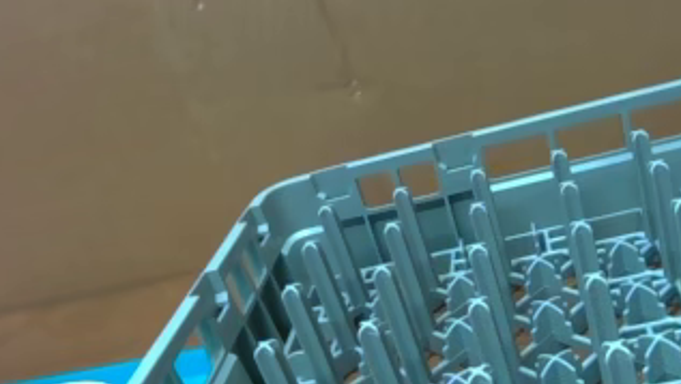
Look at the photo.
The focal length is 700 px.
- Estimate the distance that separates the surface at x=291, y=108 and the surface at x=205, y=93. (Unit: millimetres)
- 78 millimetres.
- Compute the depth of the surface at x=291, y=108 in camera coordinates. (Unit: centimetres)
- 62.7 centimetres.
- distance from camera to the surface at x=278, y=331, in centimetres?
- 46.4 centimetres.
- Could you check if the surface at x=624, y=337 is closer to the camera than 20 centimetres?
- No.
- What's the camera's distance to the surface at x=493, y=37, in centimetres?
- 56.3 centimetres.
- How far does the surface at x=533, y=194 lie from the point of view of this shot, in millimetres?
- 490 millimetres.
